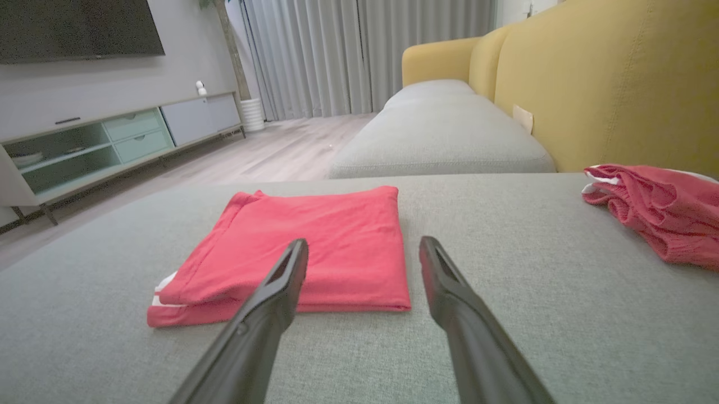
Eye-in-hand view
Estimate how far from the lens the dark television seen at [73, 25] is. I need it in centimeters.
I'd say 170.3 centimeters.

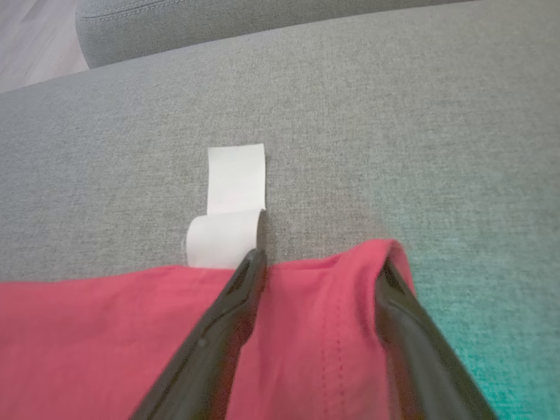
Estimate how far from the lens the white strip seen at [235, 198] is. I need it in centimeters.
I'd say 12.7 centimeters.

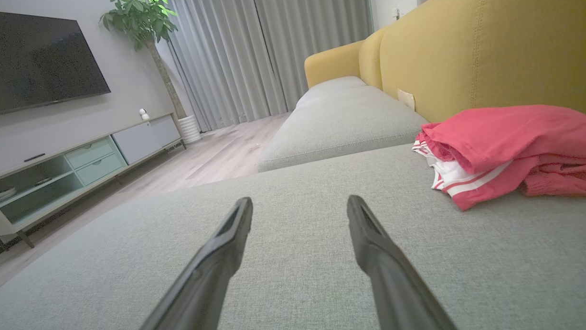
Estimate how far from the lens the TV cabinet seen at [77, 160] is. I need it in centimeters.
I'd say 187.5 centimeters.

